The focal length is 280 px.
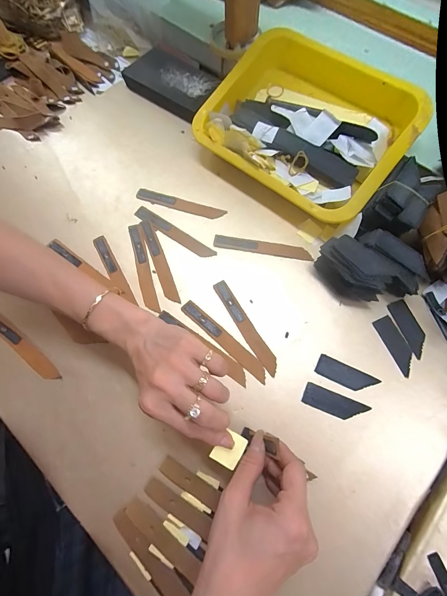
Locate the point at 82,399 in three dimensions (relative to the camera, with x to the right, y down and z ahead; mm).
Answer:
(-154, 111, 309)

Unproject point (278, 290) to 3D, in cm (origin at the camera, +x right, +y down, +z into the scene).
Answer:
(6.8, -0.9, 34.5)

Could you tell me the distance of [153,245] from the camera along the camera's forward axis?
0.368 m

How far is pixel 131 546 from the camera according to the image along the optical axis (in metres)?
0.262

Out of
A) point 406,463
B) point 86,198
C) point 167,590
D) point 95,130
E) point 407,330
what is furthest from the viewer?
point 95,130

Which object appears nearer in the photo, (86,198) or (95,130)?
(86,198)

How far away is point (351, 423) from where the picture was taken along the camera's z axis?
0.958 ft

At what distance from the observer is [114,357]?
1.066 feet

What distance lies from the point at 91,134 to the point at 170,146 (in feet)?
0.419

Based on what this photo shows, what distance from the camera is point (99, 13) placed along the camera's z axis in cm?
48.0

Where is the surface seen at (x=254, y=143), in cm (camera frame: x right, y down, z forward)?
(4.1, -20.3, 37.2)

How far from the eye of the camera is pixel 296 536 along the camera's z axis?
197 millimetres

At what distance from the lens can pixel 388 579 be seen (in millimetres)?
250

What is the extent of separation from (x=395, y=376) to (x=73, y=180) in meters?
0.490

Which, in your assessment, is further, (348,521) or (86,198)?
(86,198)

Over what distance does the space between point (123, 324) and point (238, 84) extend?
0.365 meters

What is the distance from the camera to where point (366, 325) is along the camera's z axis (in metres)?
0.327

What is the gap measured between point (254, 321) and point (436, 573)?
0.273 metres

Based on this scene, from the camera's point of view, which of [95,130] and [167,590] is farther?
[95,130]

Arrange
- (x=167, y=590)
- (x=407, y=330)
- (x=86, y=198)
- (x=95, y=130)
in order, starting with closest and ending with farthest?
(x=167, y=590) < (x=407, y=330) < (x=86, y=198) < (x=95, y=130)

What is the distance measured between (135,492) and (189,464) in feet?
0.187

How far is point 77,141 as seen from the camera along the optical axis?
431 millimetres

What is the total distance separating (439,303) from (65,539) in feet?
1.646
